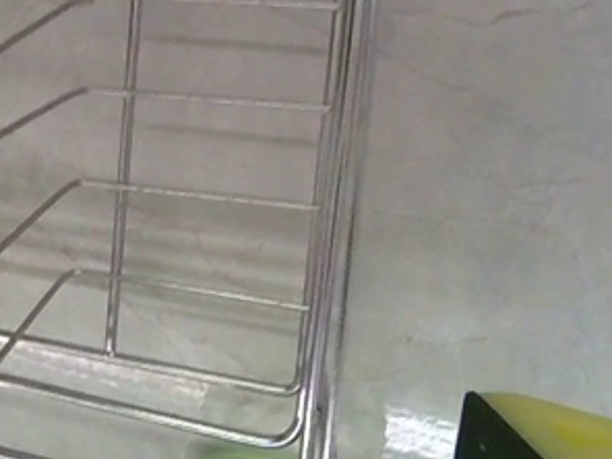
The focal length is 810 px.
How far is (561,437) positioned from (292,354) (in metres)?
0.20

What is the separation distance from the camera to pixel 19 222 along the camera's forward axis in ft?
0.96

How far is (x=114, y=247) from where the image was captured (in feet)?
0.95

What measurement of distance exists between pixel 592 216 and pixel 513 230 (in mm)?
23

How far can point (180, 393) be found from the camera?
0.967 feet

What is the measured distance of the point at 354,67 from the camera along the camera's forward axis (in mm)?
263

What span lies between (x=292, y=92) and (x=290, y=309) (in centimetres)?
7.3

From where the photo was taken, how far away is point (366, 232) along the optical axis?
273 millimetres

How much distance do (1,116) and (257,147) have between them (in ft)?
0.32

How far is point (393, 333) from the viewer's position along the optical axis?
0.28 m

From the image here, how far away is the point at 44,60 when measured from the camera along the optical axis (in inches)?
11.00

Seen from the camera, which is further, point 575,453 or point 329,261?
point 329,261

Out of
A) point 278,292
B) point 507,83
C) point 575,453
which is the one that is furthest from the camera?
point 278,292

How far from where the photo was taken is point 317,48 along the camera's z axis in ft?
0.86

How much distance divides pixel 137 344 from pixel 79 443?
0.154 feet

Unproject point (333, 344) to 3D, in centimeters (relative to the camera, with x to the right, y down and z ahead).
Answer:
(0.8, 3.8, 28.2)

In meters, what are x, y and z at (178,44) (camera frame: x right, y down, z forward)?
(-0.043, -0.063, 0.271)

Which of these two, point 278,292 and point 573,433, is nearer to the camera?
point 573,433

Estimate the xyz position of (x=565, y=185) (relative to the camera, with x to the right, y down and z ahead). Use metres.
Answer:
(0.078, -0.014, 0.260)

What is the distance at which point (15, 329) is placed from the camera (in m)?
0.30

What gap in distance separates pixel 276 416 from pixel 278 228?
6.6cm

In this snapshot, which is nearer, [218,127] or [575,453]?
[575,453]

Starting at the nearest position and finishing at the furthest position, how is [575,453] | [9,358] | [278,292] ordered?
[575,453]
[278,292]
[9,358]
